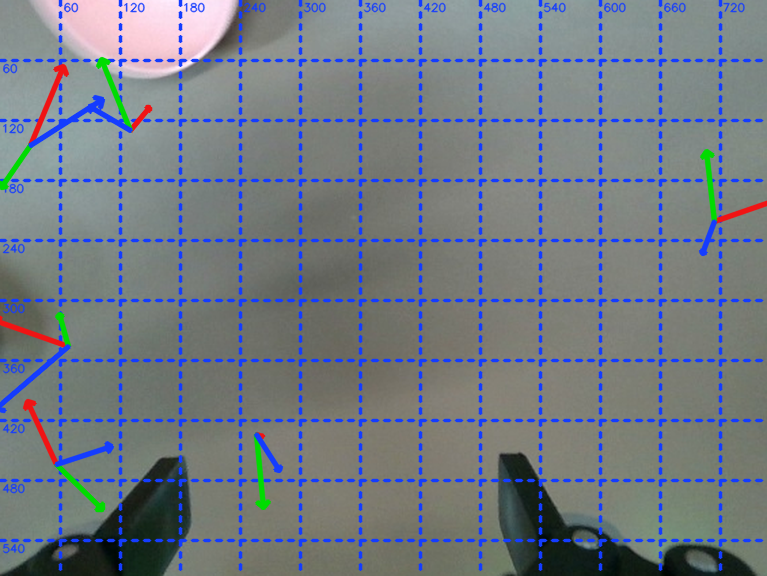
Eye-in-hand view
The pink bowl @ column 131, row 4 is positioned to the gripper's left.
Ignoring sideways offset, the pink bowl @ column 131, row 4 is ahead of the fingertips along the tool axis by 8.7 inches.
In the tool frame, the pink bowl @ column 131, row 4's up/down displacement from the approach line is 8.5 inches up.
